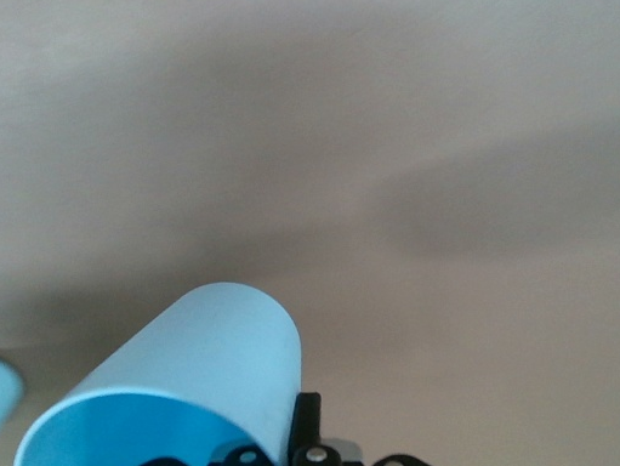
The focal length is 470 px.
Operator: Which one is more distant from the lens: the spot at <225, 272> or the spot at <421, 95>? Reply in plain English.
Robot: I'd go with the spot at <225, 272>.
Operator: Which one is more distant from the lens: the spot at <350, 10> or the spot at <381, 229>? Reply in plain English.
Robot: I'd go with the spot at <381, 229>.
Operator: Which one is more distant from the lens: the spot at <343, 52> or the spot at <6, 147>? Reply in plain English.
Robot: I'd go with the spot at <6, 147>.
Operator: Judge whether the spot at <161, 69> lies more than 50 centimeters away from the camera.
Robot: Nope.
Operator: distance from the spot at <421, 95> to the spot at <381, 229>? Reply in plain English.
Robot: That's roughly 8.7 centimeters.
